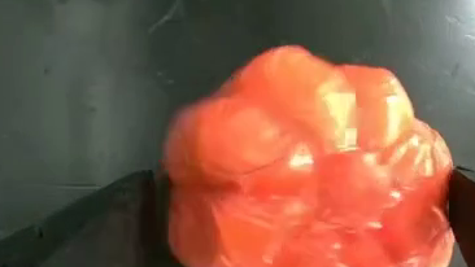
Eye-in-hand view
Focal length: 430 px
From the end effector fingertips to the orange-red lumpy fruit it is 1 cm.
